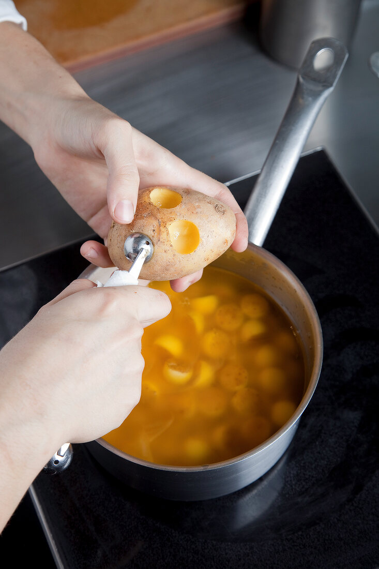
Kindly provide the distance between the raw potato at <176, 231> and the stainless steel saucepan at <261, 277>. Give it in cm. 11.0
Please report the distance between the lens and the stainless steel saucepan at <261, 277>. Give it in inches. 25.2
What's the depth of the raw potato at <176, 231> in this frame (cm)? 56.0
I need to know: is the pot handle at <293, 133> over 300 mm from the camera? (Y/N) Y.
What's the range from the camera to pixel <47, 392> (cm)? 46.9
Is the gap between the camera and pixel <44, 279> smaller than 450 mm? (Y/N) N.
